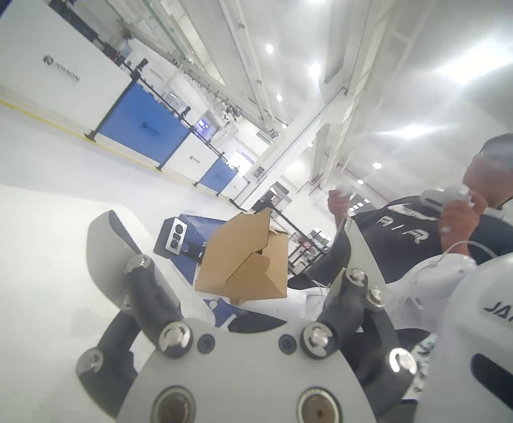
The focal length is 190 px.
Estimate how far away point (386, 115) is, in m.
5.21
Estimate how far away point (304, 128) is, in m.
6.07
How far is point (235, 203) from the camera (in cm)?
694.6
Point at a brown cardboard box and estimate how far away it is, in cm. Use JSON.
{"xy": [245, 262], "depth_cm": 19.1}
